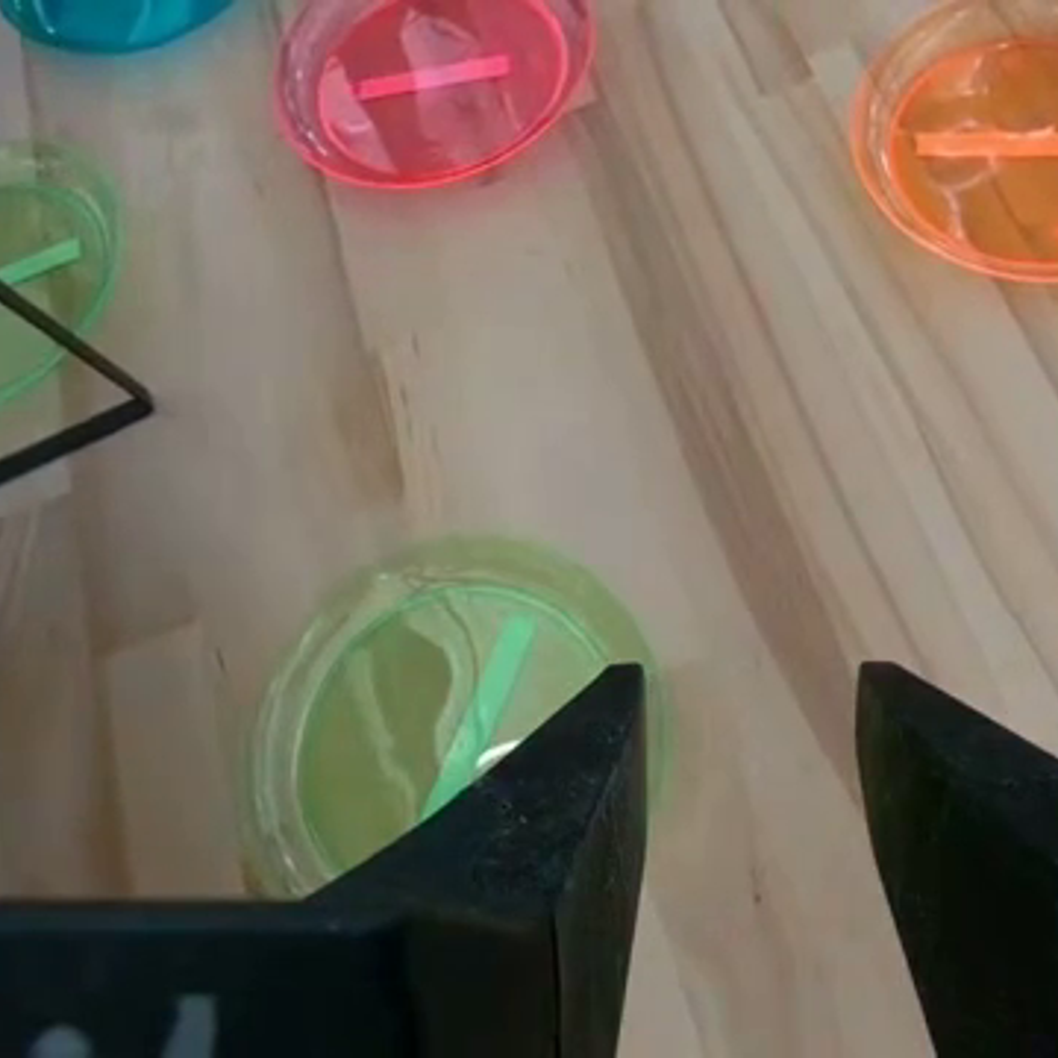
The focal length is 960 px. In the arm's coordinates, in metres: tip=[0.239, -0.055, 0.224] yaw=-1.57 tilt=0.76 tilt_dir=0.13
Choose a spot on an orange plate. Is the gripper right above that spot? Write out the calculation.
Orange plate: pixel (1047, 121)
Going straight down, the gripper lands at: (787, 859)
Gap right in the image ≈ 0.129 m
Gap up in the image ≈ 0.305 m
Image right, in the arm's axes = (cos(yaw), sin(yaw)) = (cos(-1.57), sin(-1.57)) = (0.001, -1.000)
Image up, in the arm's axes = (-sin(yaw), cos(yaw)) = (1.000, 0.001)
Move = gap right × image right + gap up × image up = 0.129 × (0.001, -1.000) + 0.305 × (1.000, 0.001) = (0.305, -0.129) m
New position = tip + move = (0.239, -0.055) + (0.305, -0.129) = (0.544, -0.184) m
Distance to move = √(0.305² + (-0.129)²) = 0.331 m
Lined up (within 0.02 m)? 0.331 ≥ 0.02, so no
